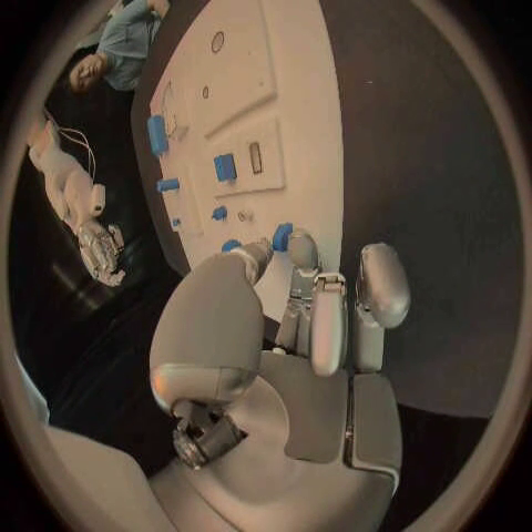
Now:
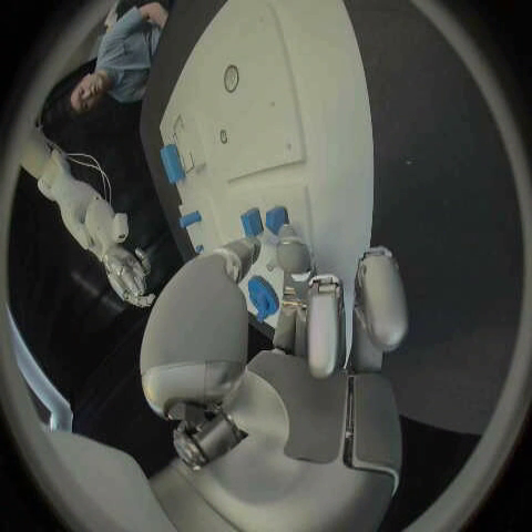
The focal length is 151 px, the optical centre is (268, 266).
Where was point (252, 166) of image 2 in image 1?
[228, 112]
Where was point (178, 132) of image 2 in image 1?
[166, 100]
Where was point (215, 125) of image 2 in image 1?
[199, 84]
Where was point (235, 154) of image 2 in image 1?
[214, 105]
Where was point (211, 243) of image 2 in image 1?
[187, 211]
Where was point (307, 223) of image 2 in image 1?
[279, 154]
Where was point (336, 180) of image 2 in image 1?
[305, 106]
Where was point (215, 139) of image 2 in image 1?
[198, 96]
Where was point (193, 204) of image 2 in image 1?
[173, 171]
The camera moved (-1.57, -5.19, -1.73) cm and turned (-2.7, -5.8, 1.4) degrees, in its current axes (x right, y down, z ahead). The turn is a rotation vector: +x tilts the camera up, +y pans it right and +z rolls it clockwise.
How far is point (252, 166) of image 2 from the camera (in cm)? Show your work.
Match in image 1: (228, 112)
Lens distortion: too large to triangulate
Depth by eye ≈ 13.3 cm
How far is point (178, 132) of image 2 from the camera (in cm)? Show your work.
Match in image 1: (166, 100)
Lens distortion: too large to triangulate
Depth by eye ≈ 16.7 cm
